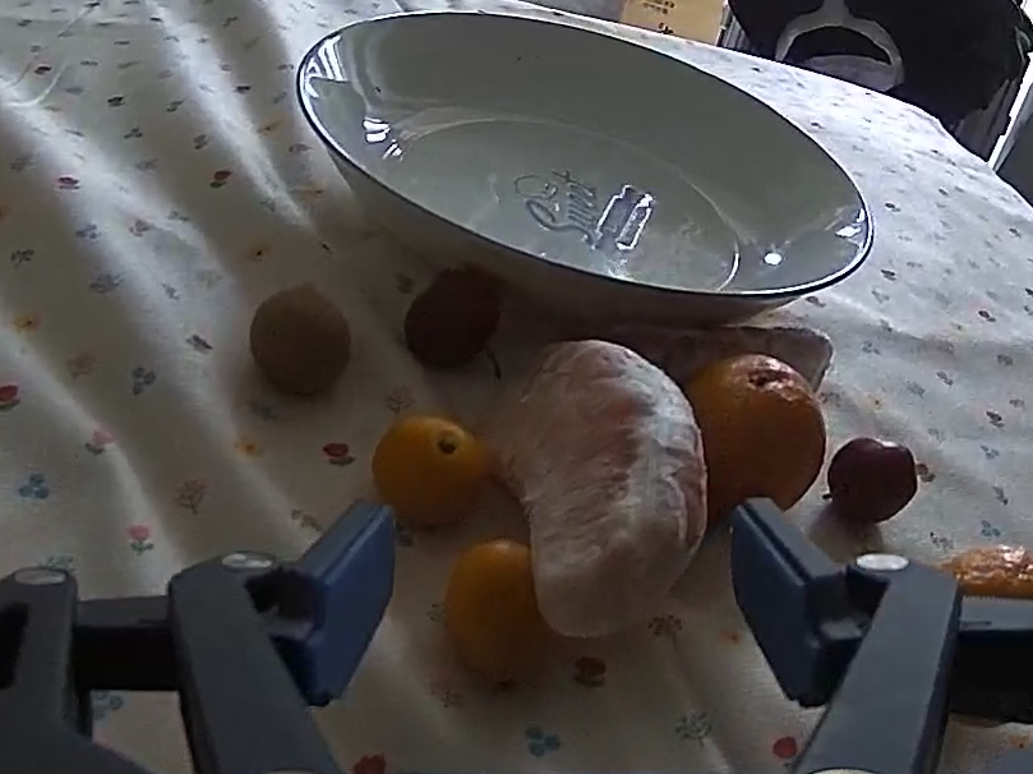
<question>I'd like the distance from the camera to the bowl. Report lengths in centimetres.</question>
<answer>I'd estimate 36.8 centimeters.</answer>
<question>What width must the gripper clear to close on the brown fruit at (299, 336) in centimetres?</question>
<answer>That'd be about 2.7 centimeters.</answer>
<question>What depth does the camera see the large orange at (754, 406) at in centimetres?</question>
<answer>That's 22.4 centimeters.</answer>
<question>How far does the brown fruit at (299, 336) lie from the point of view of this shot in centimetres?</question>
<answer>Around 22.5 centimeters.</answer>
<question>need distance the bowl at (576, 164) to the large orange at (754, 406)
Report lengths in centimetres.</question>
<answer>roughly 16.9 centimeters</answer>
